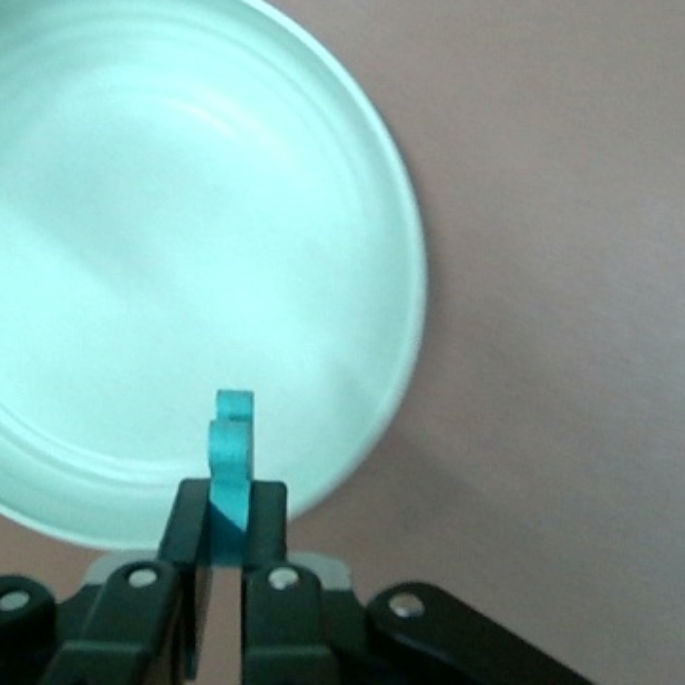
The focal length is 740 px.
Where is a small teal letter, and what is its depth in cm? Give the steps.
Location: (232, 450)
Edge pixels: (230, 389), (230, 566)
Apparent size = 566 − 389 = 177 px
Physical size ≈ 3.5 cm
Depth = focal length × physical size ÷ apparent size = 740 × 3.5 ÷ 177 = 14.6 cm
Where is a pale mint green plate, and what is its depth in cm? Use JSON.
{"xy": [120, 241], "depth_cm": 26.1}
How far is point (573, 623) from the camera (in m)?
0.283
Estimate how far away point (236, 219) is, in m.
0.255
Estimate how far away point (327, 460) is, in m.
0.252
